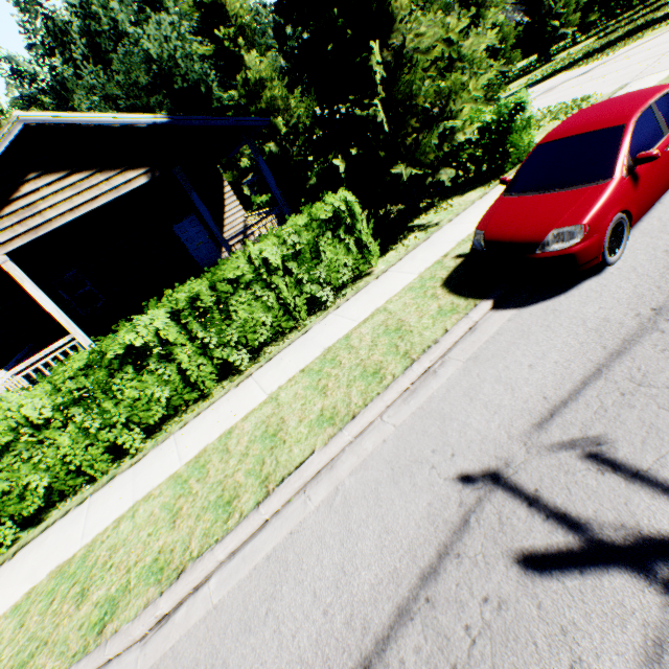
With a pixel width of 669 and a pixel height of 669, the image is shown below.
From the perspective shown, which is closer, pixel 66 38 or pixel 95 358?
pixel 95 358

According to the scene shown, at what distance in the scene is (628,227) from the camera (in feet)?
15.9

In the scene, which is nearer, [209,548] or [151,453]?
[209,548]

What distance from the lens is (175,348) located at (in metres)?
6.61

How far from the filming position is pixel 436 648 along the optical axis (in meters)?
2.42

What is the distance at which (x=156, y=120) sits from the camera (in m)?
8.96

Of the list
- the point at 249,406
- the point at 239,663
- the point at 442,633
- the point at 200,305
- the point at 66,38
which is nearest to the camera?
the point at 442,633

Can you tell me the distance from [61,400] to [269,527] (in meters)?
4.57

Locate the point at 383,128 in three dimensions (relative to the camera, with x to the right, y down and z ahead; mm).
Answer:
(1258, -5343, 8656)

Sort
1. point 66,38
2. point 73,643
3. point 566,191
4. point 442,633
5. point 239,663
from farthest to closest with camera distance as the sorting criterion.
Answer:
point 66,38 → point 566,191 → point 73,643 → point 239,663 → point 442,633

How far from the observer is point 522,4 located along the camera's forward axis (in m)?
27.9

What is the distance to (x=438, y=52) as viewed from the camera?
7.83m

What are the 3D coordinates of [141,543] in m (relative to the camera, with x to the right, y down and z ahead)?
(-2.57, 2.78, 4.45)

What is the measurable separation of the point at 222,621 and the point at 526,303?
543cm

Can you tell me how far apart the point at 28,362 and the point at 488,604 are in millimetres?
11688

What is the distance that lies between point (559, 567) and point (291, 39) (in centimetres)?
6801

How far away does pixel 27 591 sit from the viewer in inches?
185

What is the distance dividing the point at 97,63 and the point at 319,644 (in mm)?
57261

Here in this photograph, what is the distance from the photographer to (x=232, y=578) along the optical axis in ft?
11.8

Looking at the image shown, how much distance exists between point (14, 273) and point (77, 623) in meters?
8.60

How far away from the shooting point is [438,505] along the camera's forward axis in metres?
3.22

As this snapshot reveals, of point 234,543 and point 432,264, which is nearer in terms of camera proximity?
point 234,543

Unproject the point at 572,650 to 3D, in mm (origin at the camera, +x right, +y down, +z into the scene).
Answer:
(1507, 2003, 2119)
